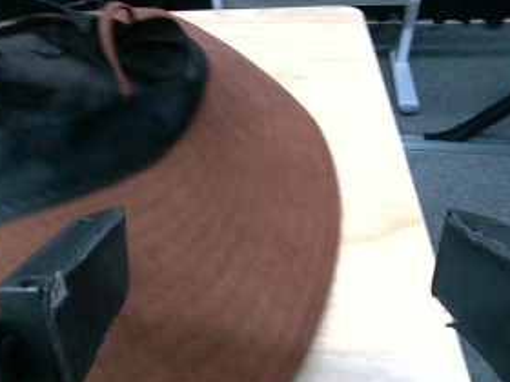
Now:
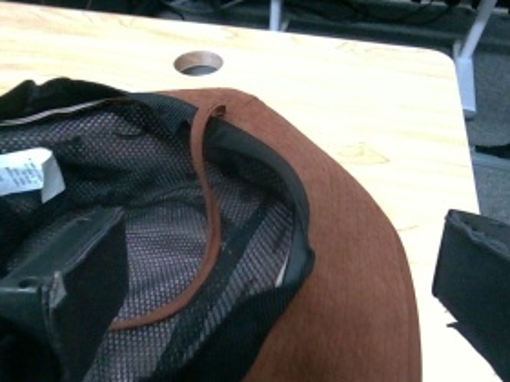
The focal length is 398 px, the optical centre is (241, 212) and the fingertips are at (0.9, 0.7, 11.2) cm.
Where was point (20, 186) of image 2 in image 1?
out of view
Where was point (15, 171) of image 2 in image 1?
out of view
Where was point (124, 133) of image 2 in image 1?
[45, 53]
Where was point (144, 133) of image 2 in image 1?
[66, 54]
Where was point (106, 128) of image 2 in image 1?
[27, 46]
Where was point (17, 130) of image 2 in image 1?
out of view
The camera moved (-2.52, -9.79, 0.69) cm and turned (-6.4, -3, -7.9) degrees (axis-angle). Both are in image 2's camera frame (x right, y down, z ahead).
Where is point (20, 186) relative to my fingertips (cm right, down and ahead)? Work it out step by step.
In image 1: out of view, so can't triangulate
Estimated depth ≈ 22.6 cm
Right of the camera ≈ -12.7 cm
Down from the camera ≈ -1.5 cm
From the fingertips = (right, down, depth) − fingertips = (-12.7, -1.5, 22.6) − (0.9, 0.7, 11.2) = (-13.6, -2.2, 11.4) cm
If I closed now, would that point be between the fingertips? no
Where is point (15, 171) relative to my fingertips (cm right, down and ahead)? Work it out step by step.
In image 1: out of view, so can't triangulate
Estimated depth ≈ 22.0 cm
Right of the camera = (x − centre x) × depth / focal length = (15 − 241) × 22.0 / 398 = -12.5 cm
Down from the camera = (y − centre y) × depth / focal length = (171 − 212) × 22.0 / 398 = -2.3 cm
From the fingertips = (right, down, depth) − fingertips = (-12.5, -2.3, 22.0) − (0.9, 0.7, 11.2) = (-13.4, -3.0, 10.8) cm
If I closed now, would that point be between the fingertips? no
